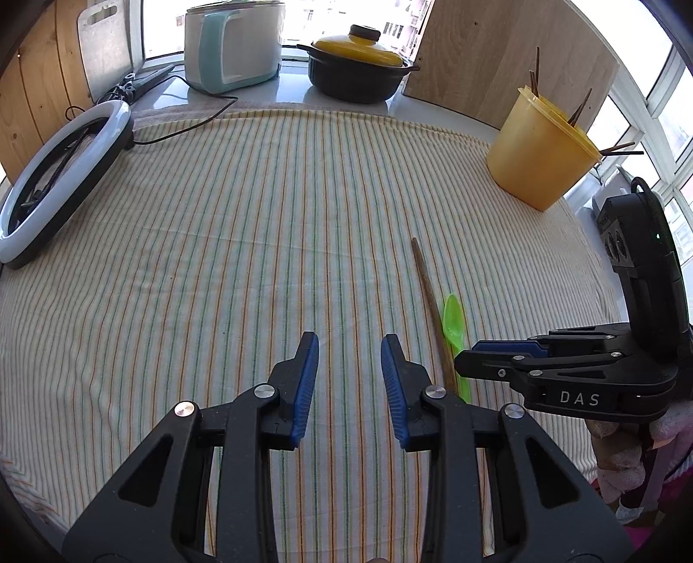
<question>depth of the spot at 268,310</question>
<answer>Approx. 0.166 meters.</answer>
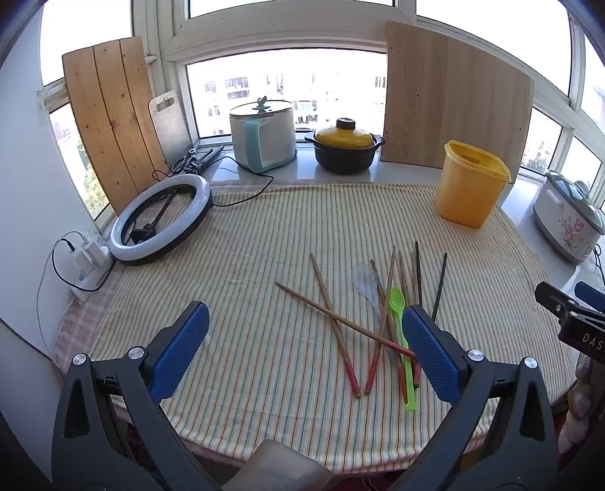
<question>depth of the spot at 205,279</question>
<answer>Approx. 0.332 meters.</answer>
